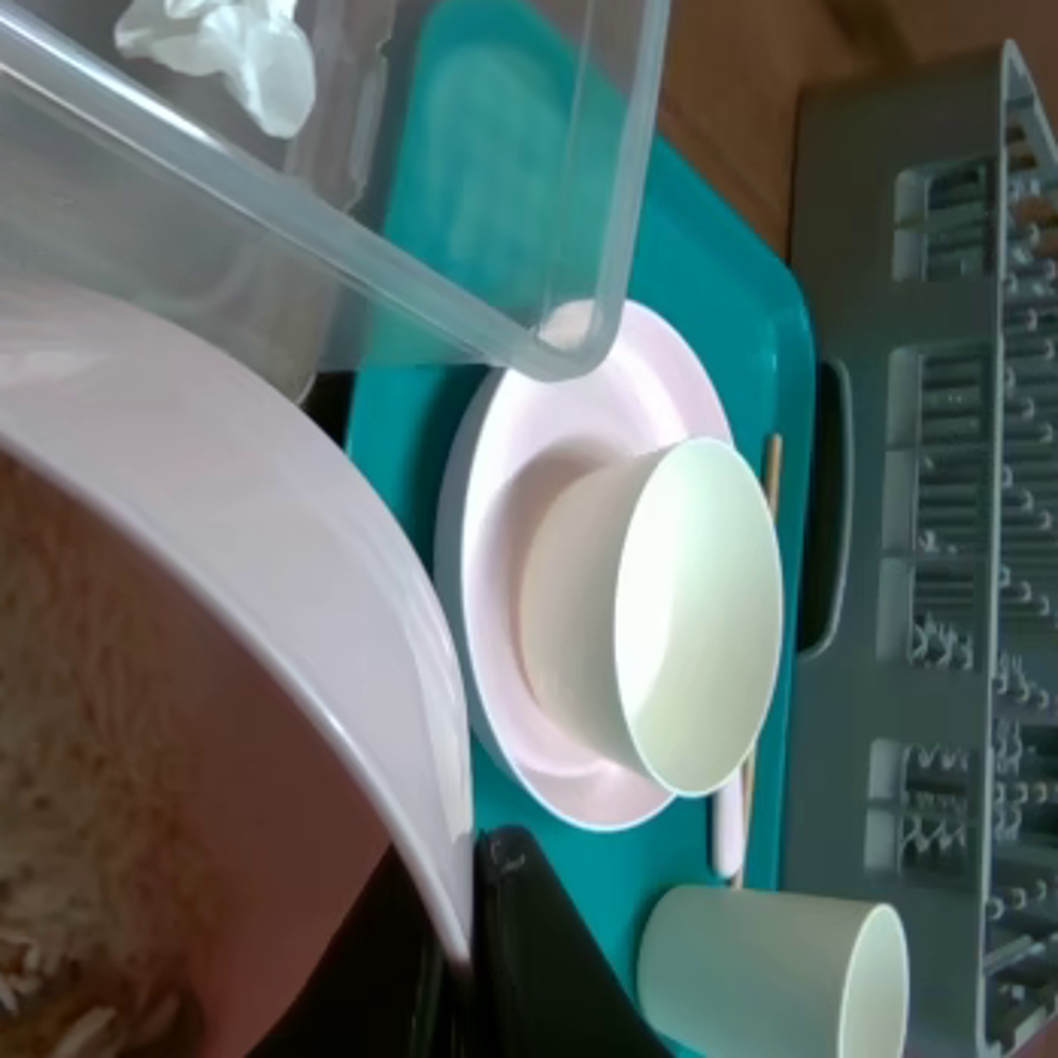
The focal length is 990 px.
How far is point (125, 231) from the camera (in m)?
0.20
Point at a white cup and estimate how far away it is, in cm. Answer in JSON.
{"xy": [771, 965], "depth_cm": 34.7}
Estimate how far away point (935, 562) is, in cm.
45.3
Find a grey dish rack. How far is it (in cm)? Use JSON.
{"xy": [965, 674], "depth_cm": 43.4}
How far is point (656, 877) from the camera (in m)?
0.40
